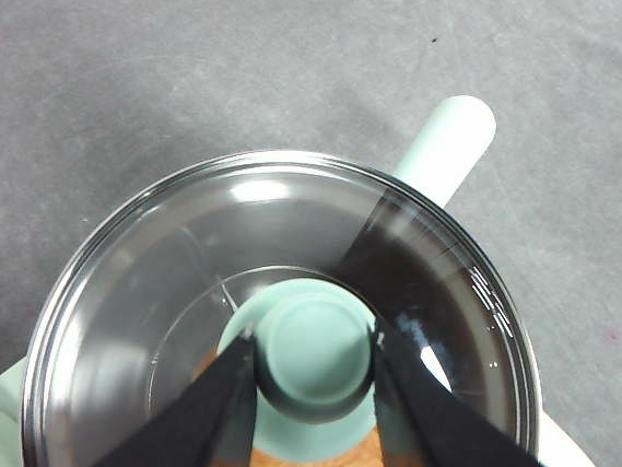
(1) Not the pixel distance, the real one: how far is the spot at pixel x=385, y=13 from the lid near x=285, y=288? Reply in plain English.
Solution: Close to 35.1 centimetres.
(2) What's the depth to the lid near x=285, y=288? Reply in plain English.
Solution: The lid near x=285, y=288 sits about 12.7 centimetres away.
(3) depth of the spot at pixel x=385, y=13
Reply in plain English.
Solution: Somewhere near 40.9 centimetres.
